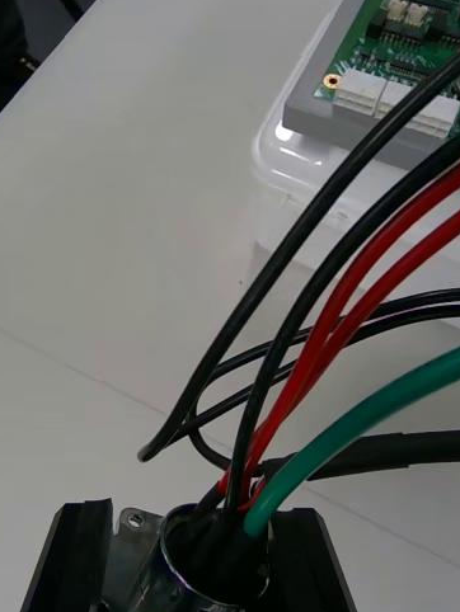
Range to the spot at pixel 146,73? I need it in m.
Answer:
0.443m
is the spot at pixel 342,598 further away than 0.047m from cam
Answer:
yes
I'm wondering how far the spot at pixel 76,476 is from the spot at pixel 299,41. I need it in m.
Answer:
0.410m
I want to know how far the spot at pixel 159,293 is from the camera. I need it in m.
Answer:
0.353m
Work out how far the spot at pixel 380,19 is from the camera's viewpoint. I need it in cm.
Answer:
24.4cm
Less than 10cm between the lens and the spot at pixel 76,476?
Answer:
no
